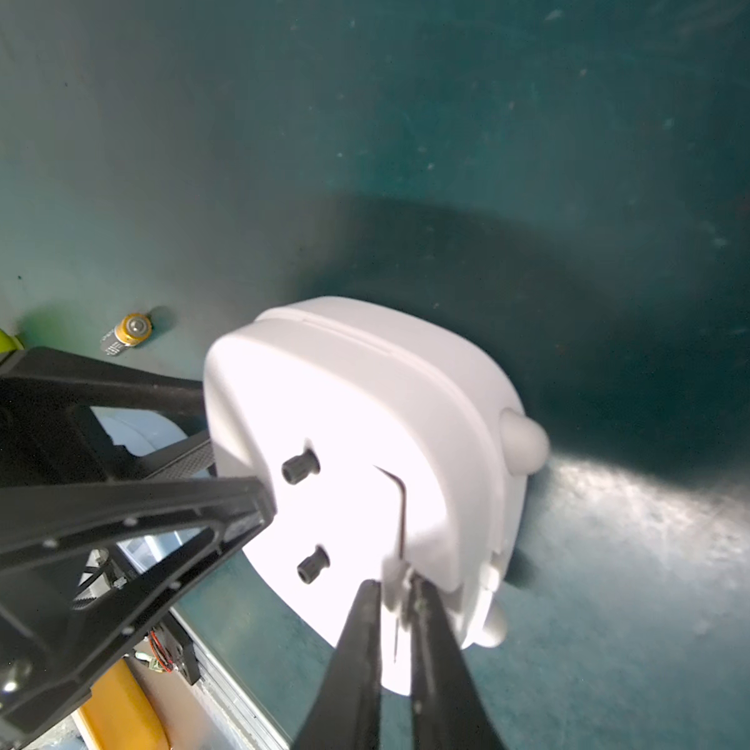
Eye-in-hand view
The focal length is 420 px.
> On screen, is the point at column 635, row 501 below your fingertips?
no
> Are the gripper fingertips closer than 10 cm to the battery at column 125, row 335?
no
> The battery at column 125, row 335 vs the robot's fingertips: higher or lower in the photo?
higher
